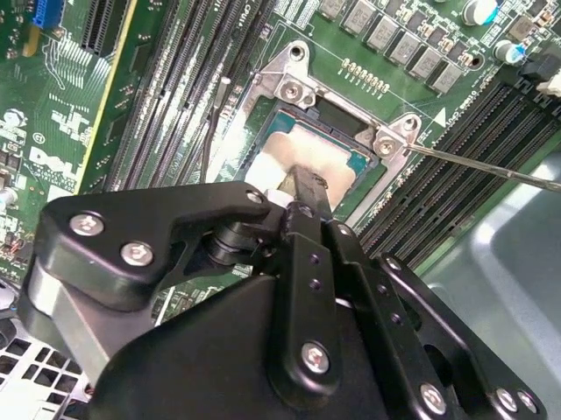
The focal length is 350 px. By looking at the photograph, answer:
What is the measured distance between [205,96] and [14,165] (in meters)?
0.100

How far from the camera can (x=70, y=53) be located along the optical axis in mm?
138

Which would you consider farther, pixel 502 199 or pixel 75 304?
pixel 502 199

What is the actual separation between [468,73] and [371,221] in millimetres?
77

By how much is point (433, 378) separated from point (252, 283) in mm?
44

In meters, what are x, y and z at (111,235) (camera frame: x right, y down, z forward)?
(-0.034, 0.006, 0.069)

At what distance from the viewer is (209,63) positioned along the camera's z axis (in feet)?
0.450

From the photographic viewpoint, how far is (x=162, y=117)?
14.9 centimetres

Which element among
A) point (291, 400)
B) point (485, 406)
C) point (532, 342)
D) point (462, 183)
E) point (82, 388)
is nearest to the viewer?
point (291, 400)

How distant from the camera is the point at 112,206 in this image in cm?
7.7

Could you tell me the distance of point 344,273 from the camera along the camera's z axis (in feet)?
0.344

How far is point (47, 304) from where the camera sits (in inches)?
2.72

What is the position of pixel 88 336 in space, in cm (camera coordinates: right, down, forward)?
(-3.4, 2.3, 6.1)

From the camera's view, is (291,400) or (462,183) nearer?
(291,400)

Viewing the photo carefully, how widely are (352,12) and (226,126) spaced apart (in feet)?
0.217

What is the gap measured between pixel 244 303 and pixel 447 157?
10.6 centimetres

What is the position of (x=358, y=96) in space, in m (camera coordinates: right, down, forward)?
(0.033, -0.047, 0.144)

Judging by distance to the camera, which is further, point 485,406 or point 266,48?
point 266,48

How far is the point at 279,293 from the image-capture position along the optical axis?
0.262ft

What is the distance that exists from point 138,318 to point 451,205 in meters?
0.151

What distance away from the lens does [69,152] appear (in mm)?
160

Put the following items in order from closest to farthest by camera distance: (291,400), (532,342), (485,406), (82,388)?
(291,400) < (485,406) < (532,342) < (82,388)

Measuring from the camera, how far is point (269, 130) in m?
0.146
